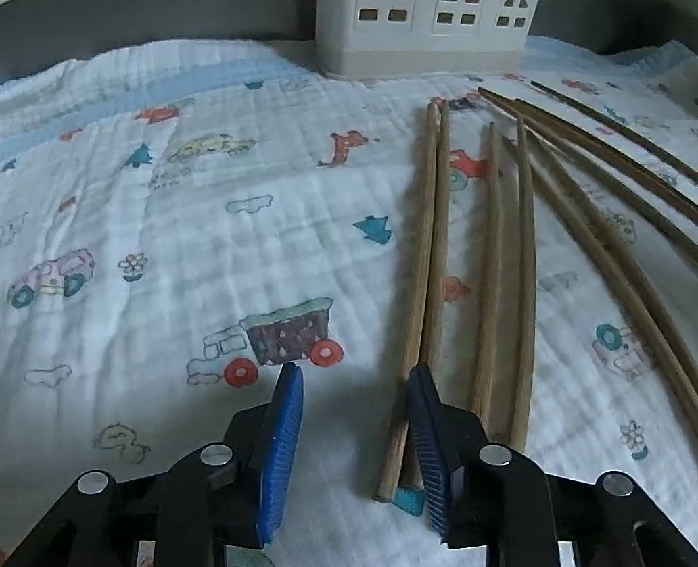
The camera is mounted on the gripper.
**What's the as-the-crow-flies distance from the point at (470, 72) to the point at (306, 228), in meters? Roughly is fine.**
It's about 0.24m.

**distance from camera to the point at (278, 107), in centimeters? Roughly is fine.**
26cm from the camera.

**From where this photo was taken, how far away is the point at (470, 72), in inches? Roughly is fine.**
About 12in from the camera.

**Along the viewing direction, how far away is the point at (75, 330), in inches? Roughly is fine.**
Around 6in.

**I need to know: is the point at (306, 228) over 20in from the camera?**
No

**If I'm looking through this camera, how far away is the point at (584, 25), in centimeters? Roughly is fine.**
I'd say 41cm.

